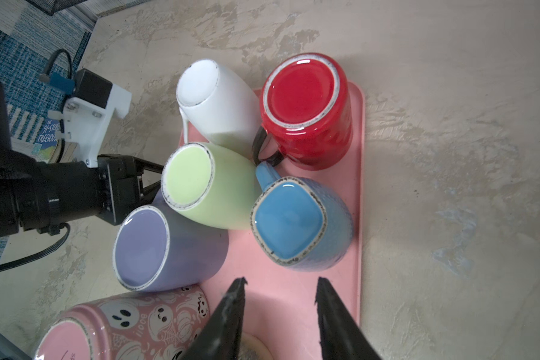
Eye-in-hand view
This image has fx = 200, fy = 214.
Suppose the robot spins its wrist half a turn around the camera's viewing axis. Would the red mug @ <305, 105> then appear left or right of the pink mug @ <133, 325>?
left

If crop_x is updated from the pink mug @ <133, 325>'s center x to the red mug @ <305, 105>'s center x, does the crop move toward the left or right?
right

